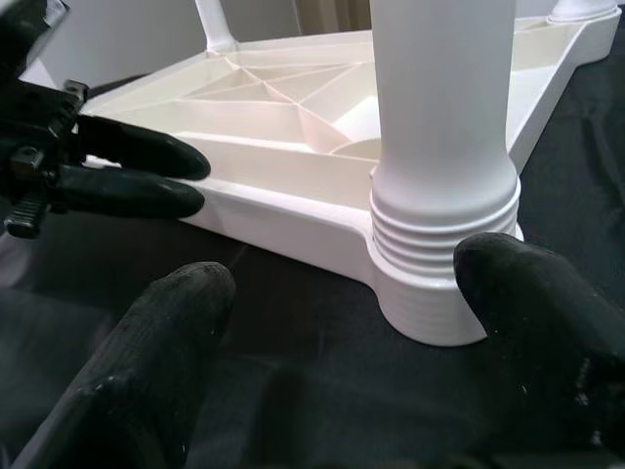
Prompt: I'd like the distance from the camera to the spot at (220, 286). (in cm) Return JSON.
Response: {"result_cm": 8.9}

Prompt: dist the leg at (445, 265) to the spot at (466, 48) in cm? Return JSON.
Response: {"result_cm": 6.2}

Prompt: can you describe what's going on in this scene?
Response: a white plastic piece that looks like an upside-down stool or small table is resting on a dark surface, with its posts sticking up. black gripper fingers are in the foreground, one of them right by the nearest post. another dark gripper is reaching in from the left.

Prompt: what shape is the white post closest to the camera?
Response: it's a round cylinder.

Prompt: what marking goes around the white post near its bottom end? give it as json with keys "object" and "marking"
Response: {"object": "white post", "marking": "raised rings"}

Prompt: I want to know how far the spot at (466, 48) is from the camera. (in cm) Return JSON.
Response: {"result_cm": 9.1}

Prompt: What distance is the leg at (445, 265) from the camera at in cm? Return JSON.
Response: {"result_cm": 12.2}

